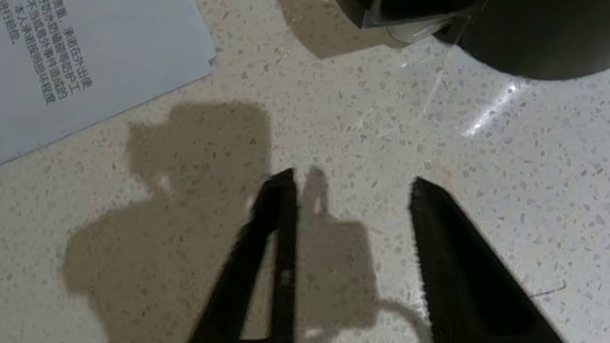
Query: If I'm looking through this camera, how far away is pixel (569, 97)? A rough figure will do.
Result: It's 0.26 metres away.
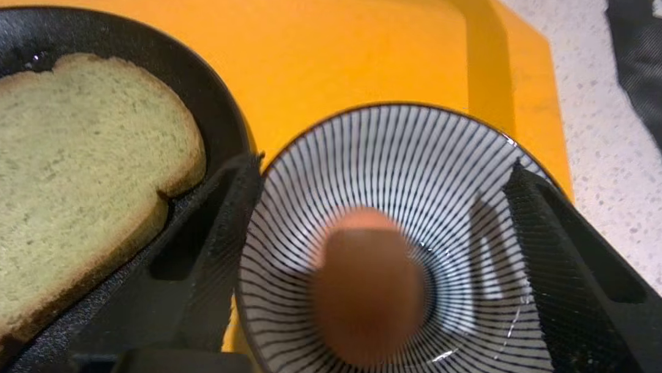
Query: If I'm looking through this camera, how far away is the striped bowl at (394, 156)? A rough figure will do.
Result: It's 0.15 metres away.
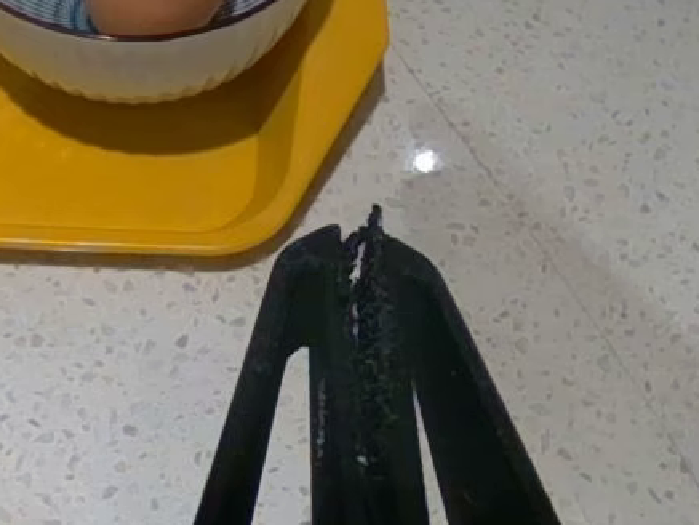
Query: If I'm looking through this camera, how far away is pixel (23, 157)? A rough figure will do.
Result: It's 0.30 metres away.
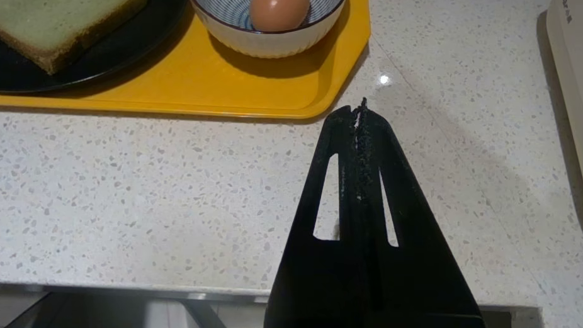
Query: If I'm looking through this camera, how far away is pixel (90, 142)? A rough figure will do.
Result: It's 0.29 metres away.
